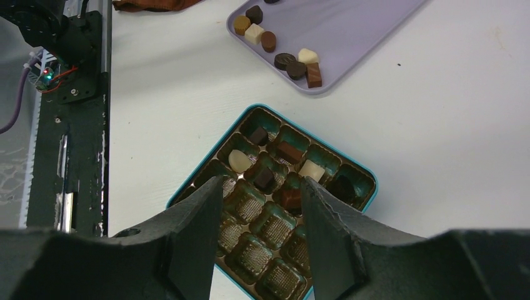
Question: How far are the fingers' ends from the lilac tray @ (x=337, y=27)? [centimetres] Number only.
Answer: 38.0

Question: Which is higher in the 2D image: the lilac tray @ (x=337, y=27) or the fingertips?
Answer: the lilac tray @ (x=337, y=27)

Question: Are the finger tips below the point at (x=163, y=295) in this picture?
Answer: no

